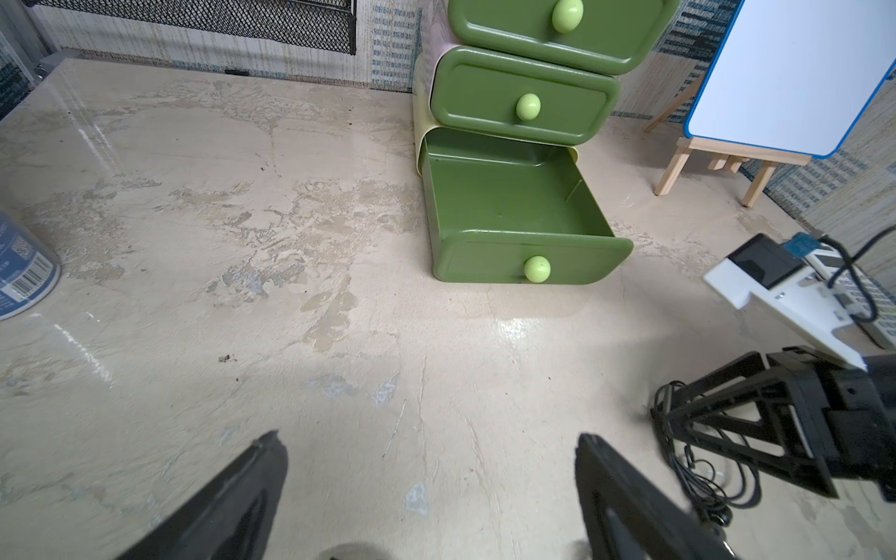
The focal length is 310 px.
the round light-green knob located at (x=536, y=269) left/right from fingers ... Right 96 mm
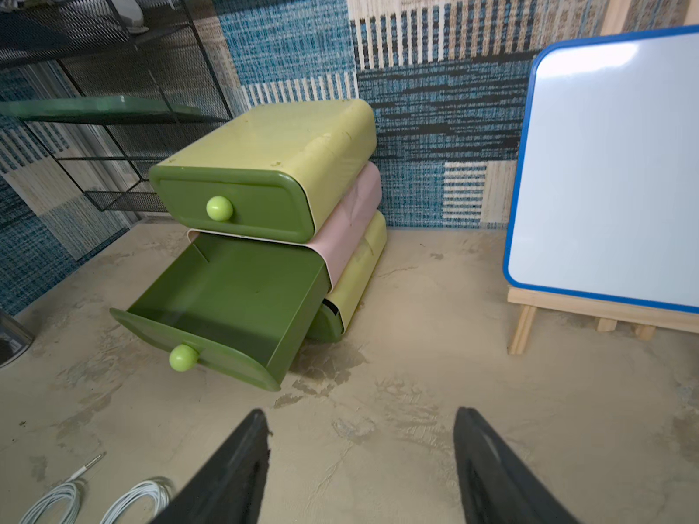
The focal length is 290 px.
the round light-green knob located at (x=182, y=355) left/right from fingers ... Left 172 mm
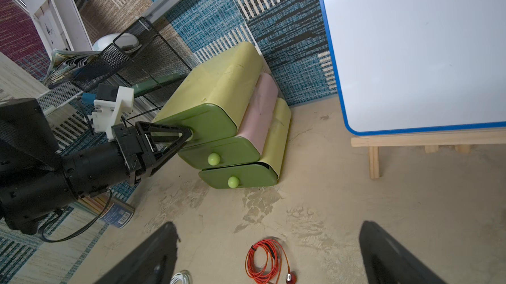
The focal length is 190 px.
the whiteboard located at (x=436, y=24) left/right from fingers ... Right 179 mm
